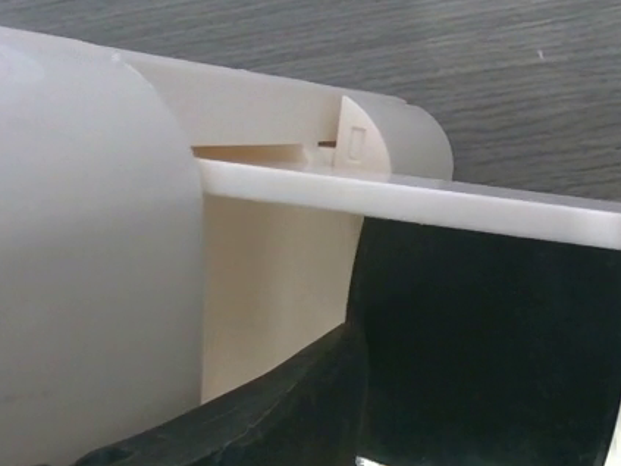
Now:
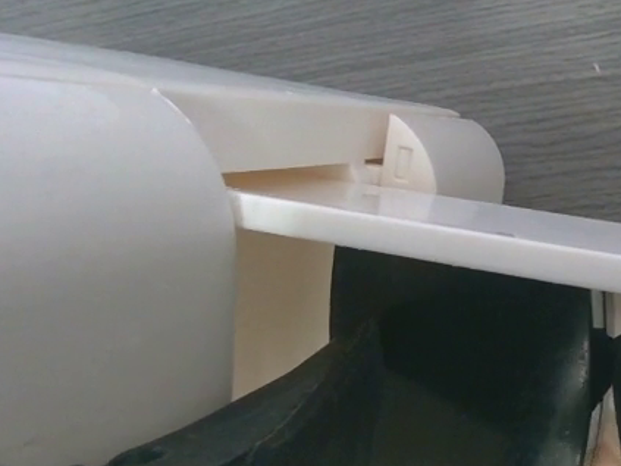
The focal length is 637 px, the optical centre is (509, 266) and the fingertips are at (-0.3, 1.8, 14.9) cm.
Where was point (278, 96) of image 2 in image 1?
[231, 73]
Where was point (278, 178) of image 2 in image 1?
[236, 154]
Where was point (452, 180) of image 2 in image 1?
[406, 160]
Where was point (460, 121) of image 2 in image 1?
[407, 107]
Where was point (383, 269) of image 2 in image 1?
[362, 247]
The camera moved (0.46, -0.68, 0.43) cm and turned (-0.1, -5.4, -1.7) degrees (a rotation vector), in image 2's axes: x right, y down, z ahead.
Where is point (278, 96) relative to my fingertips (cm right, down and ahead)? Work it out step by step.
In image 1: (231, 73)
Lens distortion: small
With the camera's turn undone = (231, 73) rotated by (0.1, 5.4, 1.7) degrees = (305, 72)
Shift in x = 305 - 278 = 27 px
Pixels from centre = 305 - 509 = -204 px
Depth = (focal length × move right - pixels from centre × move ahead) / shift = (637 × 0.46 - (-204) × 0.43) / 27 = (293.02 - (-87.72)) / 27 = 380.74 / 27 = 14.1 cm
Right of the camera = (x - centre x) × depth / focal length = (278 - 509) × 14.1 / 637 = -5.1 cm
Down from the camera = (y - centre y) × depth / focal length = (96 - 266) × 14.1 / 637 = -3.8 cm
Offset = (right, down, depth) - fingertips = (-5.1, -3.8, 14.1) - (-0.3, 1.8, 14.9) = (-4.8, -5.6, -0.8) cm
If I closed now, would that point be between the fingertips? no
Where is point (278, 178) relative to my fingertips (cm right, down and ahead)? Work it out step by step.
In image 1: (236, 154)
Lens distortion: small
With the camera's turn undone = (236, 154) rotated by (0.1, 5.4, 1.7) degrees = (308, 150)
Shift in x = 308 - 278 = 30 px
Pixels from centre = 308 - 509 = -201 px
Depth = (focal length × move right - pixels from centre × move ahead) / shift = (637 × 0.46 - (-201) × 0.43) / 30 = (293.02 - (-86.43)) / 30 = 379.45 / 30 = 12.6 cm
Right of the camera = (x - centre x) × depth / focal length = (278 - 509) × 12.6 / 637 = -4.6 cm
Down from the camera = (y - centre y) × depth / focal length = (178 - 266) × 12.6 / 637 = -1.7 cm
Offset = (right, down, depth) - fingertips = (-4.6, -1.7, 12.6) - (-0.3, 1.8, 14.9) = (-4.3, -3.5, -2.3) cm
If I closed now, would that point be between the fingertips? no
